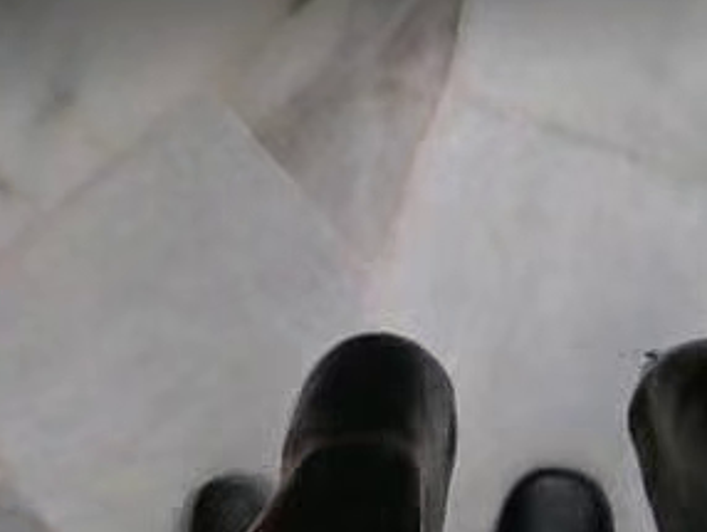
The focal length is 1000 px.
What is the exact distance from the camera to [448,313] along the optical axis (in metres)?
0.626

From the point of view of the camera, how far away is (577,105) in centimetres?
61.3

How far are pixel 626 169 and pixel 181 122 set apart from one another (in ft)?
0.965

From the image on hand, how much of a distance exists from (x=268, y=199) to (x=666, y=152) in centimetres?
25.3

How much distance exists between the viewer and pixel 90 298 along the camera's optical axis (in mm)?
690

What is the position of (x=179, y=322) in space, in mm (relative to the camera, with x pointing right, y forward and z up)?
(-116, 671, -39)

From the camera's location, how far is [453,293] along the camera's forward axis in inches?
24.63

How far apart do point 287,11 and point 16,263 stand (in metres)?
0.258

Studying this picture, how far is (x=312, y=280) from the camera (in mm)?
649

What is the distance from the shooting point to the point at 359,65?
651mm

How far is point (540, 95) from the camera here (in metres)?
0.619

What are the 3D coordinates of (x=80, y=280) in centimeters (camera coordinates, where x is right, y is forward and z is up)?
(-18.7, 69.3, -1.1)

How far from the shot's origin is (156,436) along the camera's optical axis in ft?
2.202

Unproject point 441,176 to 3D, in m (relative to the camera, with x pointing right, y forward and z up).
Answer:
(0.056, 0.632, 0.055)

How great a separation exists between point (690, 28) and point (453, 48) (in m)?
0.144

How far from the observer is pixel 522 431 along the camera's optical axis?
60.9cm

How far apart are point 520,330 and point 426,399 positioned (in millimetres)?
528

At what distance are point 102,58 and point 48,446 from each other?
0.272 meters
